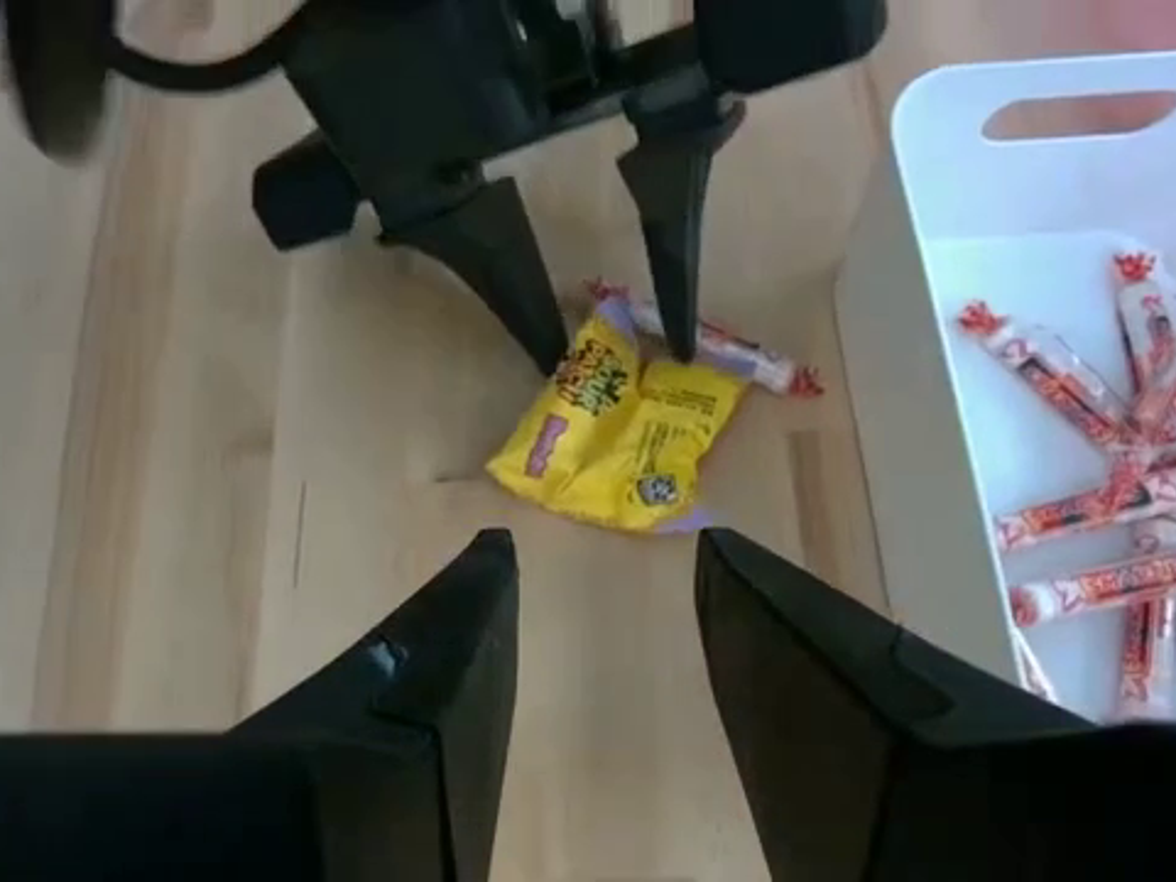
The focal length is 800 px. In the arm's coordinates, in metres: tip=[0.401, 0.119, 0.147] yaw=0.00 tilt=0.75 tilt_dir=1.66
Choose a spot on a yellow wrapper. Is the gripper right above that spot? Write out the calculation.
Yellow wrapper: at (618, 429)
Spot straight below the gripper: (626, 674)
Offset right in the picture ≈ 0.000 m
Offset up in the picture ≈ 0.072 m
Picture right, in the arm's axes = (cos(yaw), sin(yaw)) = (cos(0.00), sin(0.00)) = (1.000, 0.000)
Picture up, in the arm's axes = (-sin(yaw), cos(yaw)) = (0.000, 1.000)
Move = offset right * picture right + offset up * picture up = 0.000 * (1.000, 0.000) + 0.072 * (0.000, 1.000) = (0.000, 0.072) m
New position = tip + move = (0.401, 0.119) + (0.000, 0.072) = (0.401, 0.191) m
Distance to move = sqrt(0.000^2 + 0.072^2) = 0.072 m
Lined up (within 0.02 m)? 0.072 >= 0.02, so no
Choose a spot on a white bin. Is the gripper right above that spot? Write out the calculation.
White bin: at (1000, 219)
Spot straight below the gripper: (626, 674)
Offset right in the picture ≈ 0.138 m
Offset up in the picture ≈ 0.154 m
Picture right, in the arm's axes = (cos(yaw), sin(yaw)) = (cos(0.00), sin(0.00)) = (1.000, 0.000)
Picture up, in the arm's axes = (-sin(yaw), cos(yaw)) = (0.000, 1.000)
Move = offset right * picture right + offset up * picture up = 0.138 * (1.000, 0.000) + 0.154 * (0.000, 1.000) = (0.138, 0.154) m
New position = tip + move = (0.401, 0.119) + (0.138, 0.154) = (0.539, 0.273) m
Distance to move = sqrt(0.138^2 + 0.154^2) = 0.207 m
Lined up (within 0.02 m)? 0.207 >= 0.02, so no
